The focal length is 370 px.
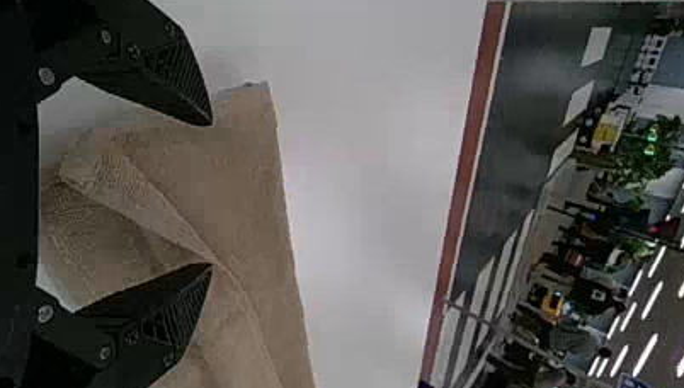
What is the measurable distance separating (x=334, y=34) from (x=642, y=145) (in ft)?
30.986

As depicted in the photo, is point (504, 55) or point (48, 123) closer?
point (48, 123)

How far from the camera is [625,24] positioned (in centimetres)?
729.8

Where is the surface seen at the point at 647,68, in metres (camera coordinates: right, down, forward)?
(8.754, -3.588, 10.320)

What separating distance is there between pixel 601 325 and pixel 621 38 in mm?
6870

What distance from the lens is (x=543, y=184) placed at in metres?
6.117

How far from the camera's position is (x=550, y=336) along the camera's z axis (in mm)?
7064

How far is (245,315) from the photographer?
33.7 cm

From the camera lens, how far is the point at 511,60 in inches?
122.52

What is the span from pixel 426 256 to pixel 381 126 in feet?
1.084

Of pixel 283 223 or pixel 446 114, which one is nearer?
pixel 283 223

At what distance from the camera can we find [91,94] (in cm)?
20.4

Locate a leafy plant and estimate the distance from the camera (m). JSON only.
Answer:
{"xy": [650, 148], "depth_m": 7.217}

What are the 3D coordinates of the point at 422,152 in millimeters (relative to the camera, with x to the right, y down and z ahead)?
(118, -61, 534)

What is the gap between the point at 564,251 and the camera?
7.669 metres

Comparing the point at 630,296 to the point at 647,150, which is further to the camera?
the point at 630,296

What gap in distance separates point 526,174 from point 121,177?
17.464 feet

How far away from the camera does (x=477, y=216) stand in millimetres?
3758
